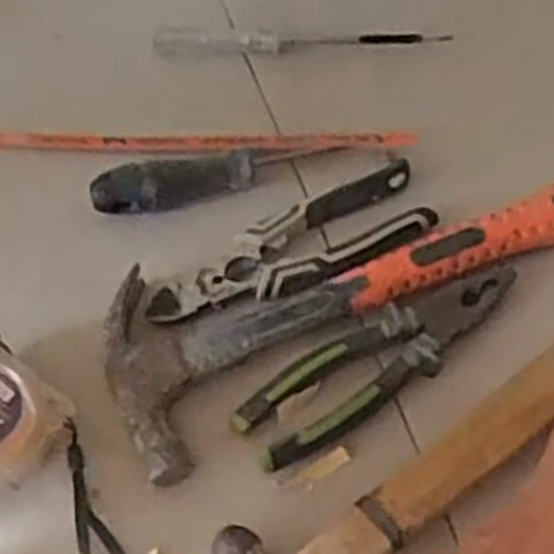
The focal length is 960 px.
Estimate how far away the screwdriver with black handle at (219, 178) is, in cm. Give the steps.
Opposite edges: (89, 187), (349, 150)
Physical span parallel to the image plane: about 16.9 cm
Span in pixels = sqrt((349 - 89)^2 + (187 - 150)^2) = 263 px
Distance = focal length * physical span / span in pixels = 960 * 16.9 / 263 = 61.7 cm
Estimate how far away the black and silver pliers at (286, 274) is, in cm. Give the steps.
Opposite edges: (146, 309), (409, 186)
Physical span parallel to the image plane: about 18.1 cm
Span in pixels = sqrt((409 - 146)^2 + (309 - 186)^2) = 290 px
Distance = focal length * physical span / span in pixels = 960 * 18.1 / 290 = 59.9 cm
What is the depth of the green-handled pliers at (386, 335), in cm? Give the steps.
Opposite edges: (264, 450), (513, 284)
Physical span parallel to the image plane: about 17.8 cm
Span in pixels = sqrt((513 - 264)^2 + (450 - 284)^2) = 299 px
Distance = focal length * physical span / span in pixels = 960 * 17.8 / 299 = 57.2 cm
